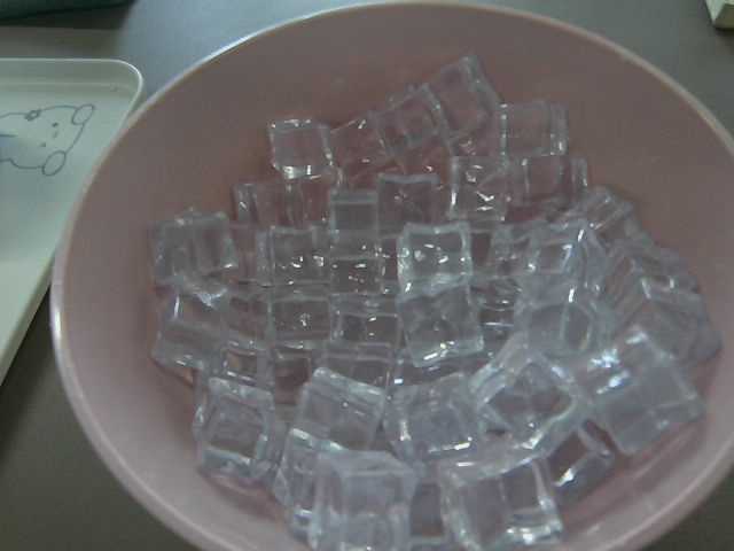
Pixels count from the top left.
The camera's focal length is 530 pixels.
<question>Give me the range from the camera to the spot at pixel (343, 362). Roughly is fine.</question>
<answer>19 cm</answer>
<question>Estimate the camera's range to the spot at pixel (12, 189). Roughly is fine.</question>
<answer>30 cm</answer>
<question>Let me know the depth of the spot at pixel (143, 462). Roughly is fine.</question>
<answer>13 cm</answer>
